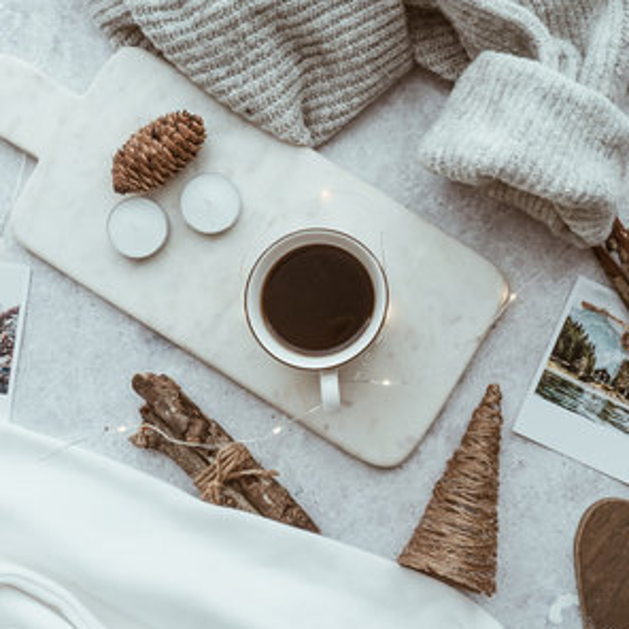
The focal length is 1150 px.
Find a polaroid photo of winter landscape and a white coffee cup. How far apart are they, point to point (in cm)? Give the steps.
Polaroid photo of winter landscape: pixel (598, 392), depth ≈ 73.4 cm
White coffee cup: pixel (311, 300), depth ≈ 69.9 cm
Gap across the image ≈ 19.2 cm
Depth gap = 73.4 − 69.9 = 3.5 cm
Straight-line distance = √(gap across the image² + depth gap²) = √(19.2² + 3.5²) = 19.5 cm
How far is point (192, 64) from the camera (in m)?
0.728
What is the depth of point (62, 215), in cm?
73.6
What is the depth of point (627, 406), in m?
0.734
